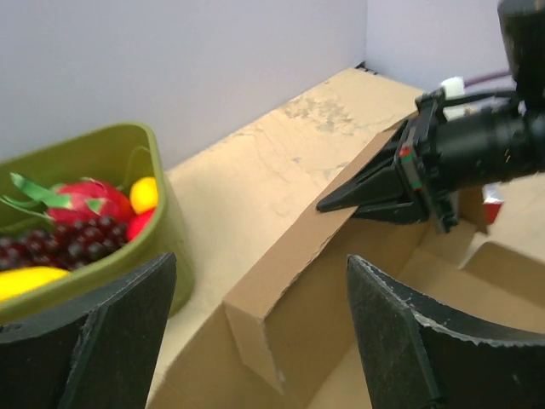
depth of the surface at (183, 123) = 648 millimeters
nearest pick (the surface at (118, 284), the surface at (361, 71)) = The surface at (118, 284)
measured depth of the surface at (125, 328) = 98 millimeters
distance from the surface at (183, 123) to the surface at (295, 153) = 228 millimeters
